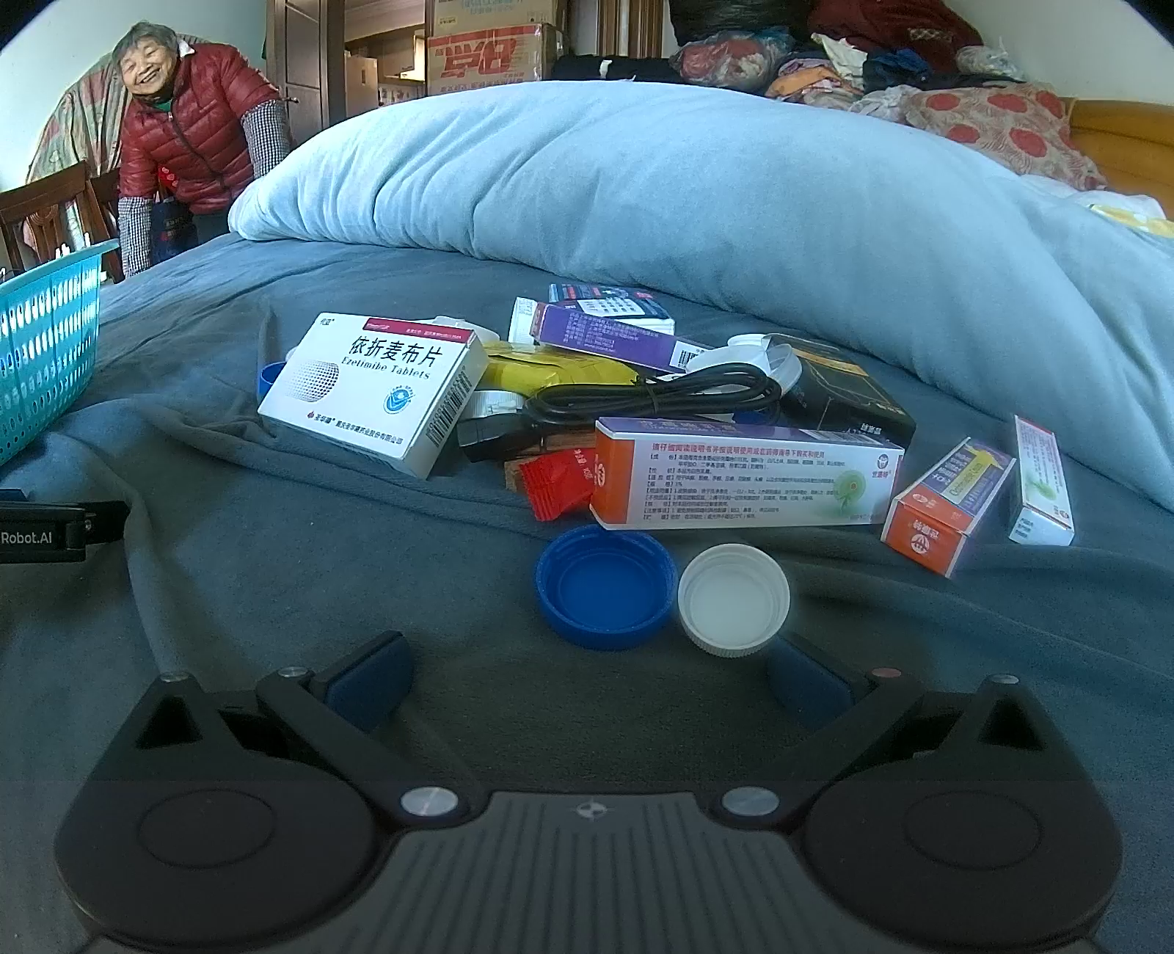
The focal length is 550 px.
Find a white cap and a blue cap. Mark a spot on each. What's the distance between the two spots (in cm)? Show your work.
White cap: at (731, 594), depth ≈ 14.5 cm
Blue cap: at (605, 584), depth ≈ 15.4 cm
Difference in the image plane ≈ 3.4 cm
Depth difference = 15.4 - 14.5 = 0.9 cm
Distance = sqrt(difference in the image plane^2 + depth difference^2) = sqrt(3.4^2 + 0.9^2) = 3.5 cm
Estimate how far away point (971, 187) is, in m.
0.225
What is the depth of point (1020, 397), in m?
0.260
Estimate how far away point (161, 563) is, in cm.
15.4
